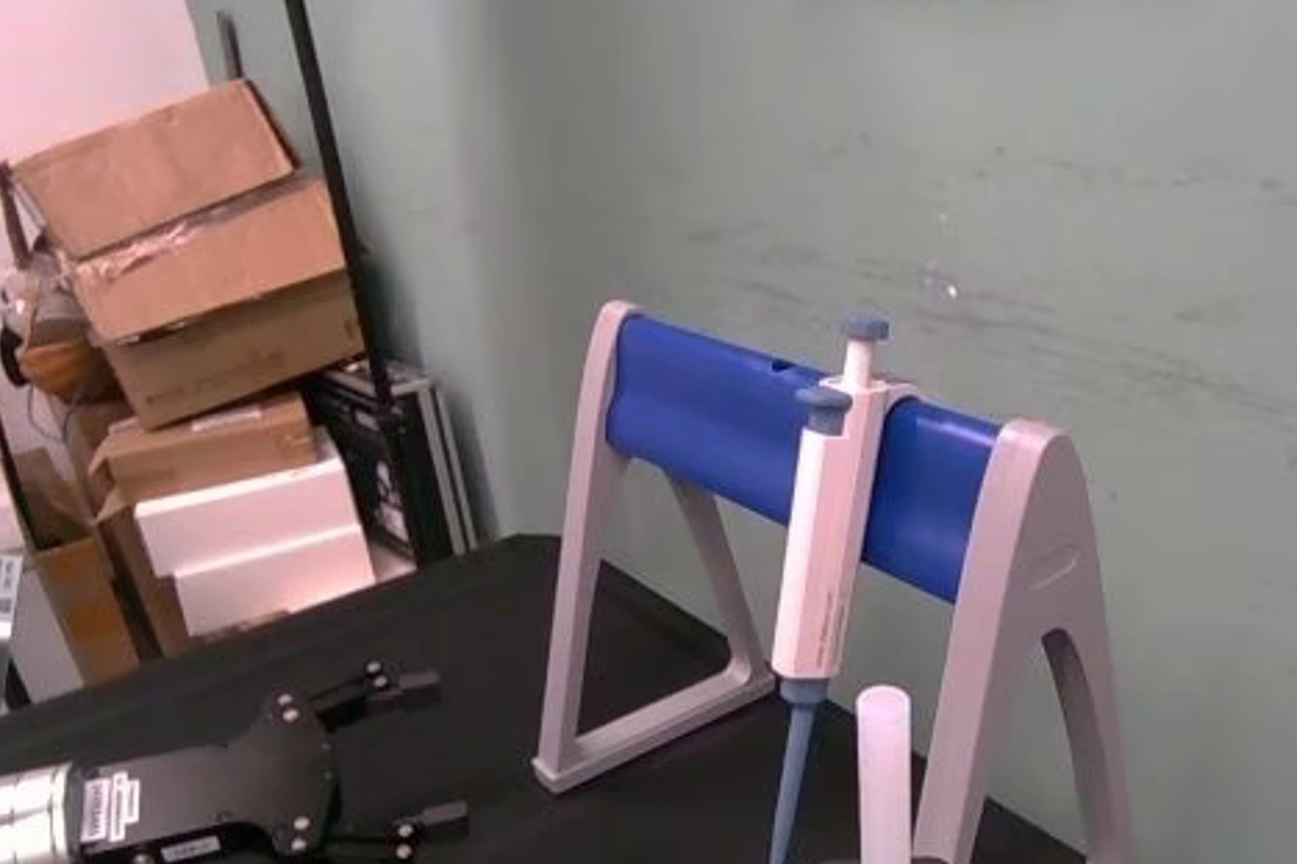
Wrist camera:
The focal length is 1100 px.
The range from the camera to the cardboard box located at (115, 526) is 169.0 cm.
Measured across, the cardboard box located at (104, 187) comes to 14.6 cm.
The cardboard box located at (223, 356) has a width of 14.4 cm.
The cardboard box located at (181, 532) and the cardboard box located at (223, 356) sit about 28.6 cm from each other.
